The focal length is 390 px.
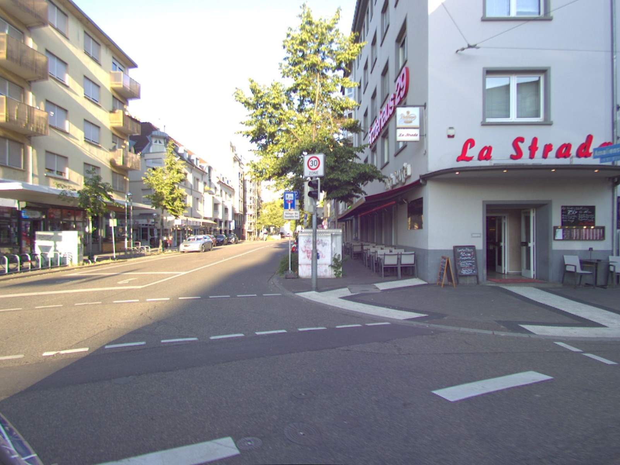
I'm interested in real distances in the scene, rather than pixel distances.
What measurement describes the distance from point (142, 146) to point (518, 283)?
1721 inches

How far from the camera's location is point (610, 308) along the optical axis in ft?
28.4

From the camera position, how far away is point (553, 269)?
11661 mm

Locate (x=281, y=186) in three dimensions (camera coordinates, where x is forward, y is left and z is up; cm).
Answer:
(3059, 228, 356)

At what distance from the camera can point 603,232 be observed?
38.1 ft

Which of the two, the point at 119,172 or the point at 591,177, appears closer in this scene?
the point at 591,177

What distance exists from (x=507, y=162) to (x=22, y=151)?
24.3m

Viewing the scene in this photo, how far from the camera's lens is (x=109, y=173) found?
1214 inches

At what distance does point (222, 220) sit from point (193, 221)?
1603 cm

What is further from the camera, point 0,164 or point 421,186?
point 0,164

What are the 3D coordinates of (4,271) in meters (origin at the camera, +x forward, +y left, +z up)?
(16.15, 12.94, -1.58)

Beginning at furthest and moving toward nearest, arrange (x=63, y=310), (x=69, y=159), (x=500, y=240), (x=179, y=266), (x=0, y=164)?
(x=69, y=159)
(x=0, y=164)
(x=179, y=266)
(x=500, y=240)
(x=63, y=310)

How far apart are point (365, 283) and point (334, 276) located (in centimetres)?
128

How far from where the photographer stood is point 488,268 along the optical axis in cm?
1164

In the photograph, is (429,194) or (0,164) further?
(0,164)

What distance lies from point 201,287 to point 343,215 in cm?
1004

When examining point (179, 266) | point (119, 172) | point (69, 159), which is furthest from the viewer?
point (119, 172)

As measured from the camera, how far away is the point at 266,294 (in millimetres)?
10562

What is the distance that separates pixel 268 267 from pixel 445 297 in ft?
32.6

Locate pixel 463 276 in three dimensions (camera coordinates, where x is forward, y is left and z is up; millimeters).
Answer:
(11470, -4523, -1255)

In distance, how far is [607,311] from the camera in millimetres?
8305

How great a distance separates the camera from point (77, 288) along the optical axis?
11.2 meters

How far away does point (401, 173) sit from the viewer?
14.9 m
